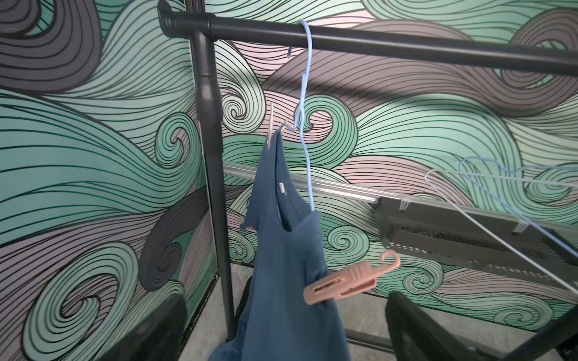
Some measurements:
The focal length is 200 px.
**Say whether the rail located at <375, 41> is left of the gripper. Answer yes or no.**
no

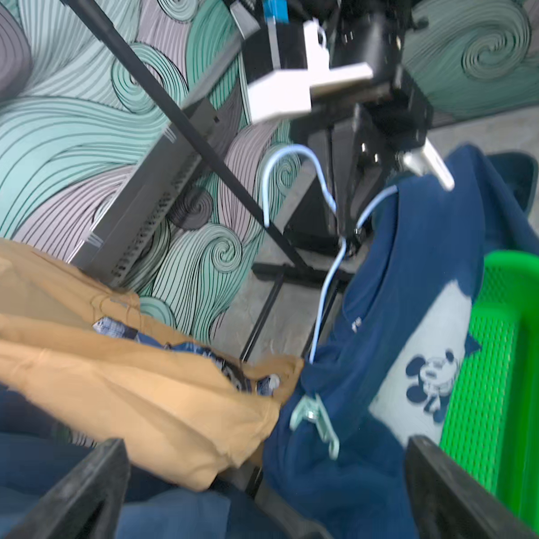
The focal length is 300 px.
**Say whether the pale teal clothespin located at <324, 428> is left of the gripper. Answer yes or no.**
no

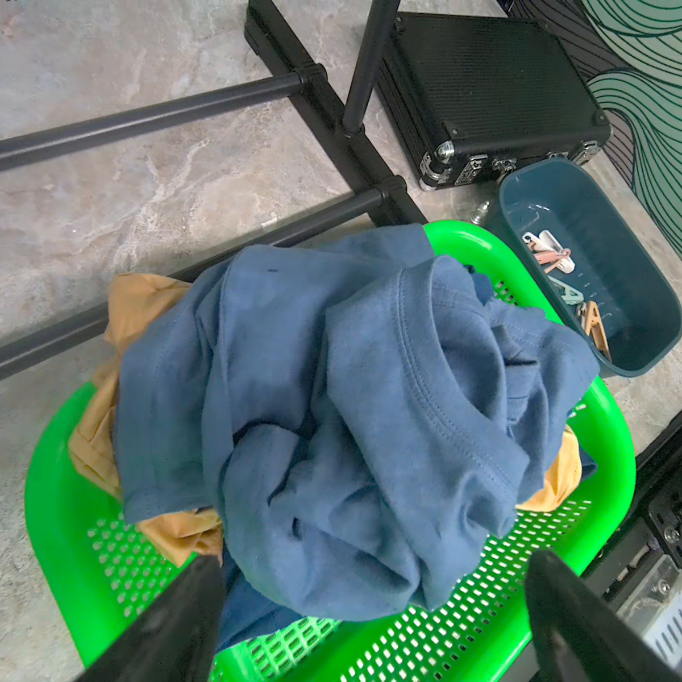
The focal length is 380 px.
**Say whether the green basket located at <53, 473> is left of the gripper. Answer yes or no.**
yes

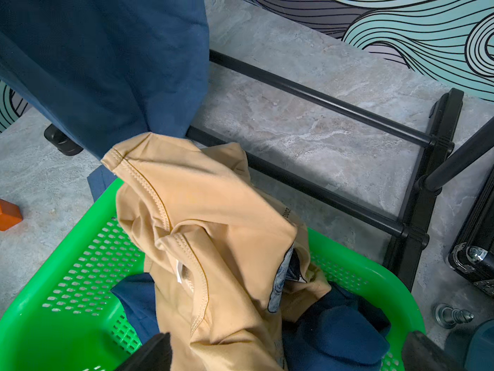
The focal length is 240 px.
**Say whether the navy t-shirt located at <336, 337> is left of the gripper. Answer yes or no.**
no

